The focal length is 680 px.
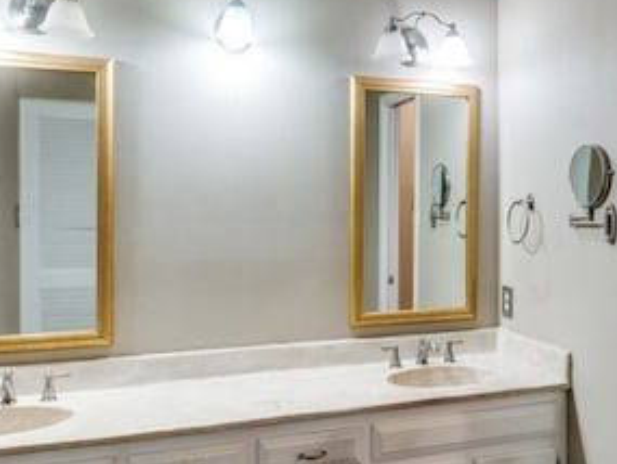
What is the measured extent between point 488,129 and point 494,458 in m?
1.35

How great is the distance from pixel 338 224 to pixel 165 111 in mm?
760

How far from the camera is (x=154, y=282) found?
2.52 meters

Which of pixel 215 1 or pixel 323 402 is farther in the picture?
pixel 215 1

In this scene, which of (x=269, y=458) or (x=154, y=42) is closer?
(x=269, y=458)

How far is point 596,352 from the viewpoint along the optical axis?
2.15 meters

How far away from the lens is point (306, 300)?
2.66 m

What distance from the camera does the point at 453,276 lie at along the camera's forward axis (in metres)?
2.79

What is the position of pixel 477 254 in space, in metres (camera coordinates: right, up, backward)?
(0.73, -0.10, -2.80)

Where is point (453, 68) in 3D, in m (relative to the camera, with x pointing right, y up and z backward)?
(0.61, 0.68, -2.76)

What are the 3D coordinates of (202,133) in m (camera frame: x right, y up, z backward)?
(-0.37, 0.36, -2.56)

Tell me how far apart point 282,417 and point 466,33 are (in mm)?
1749

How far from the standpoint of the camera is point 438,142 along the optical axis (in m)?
2.77

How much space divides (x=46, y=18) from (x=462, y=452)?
1961mm

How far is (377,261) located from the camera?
272cm

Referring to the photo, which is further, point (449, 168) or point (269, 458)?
point (449, 168)

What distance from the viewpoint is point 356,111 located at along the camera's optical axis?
267 cm

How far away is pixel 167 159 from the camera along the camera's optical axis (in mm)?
2528

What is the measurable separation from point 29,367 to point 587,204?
1938mm

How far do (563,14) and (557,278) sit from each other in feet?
3.13

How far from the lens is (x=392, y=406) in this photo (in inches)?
84.2
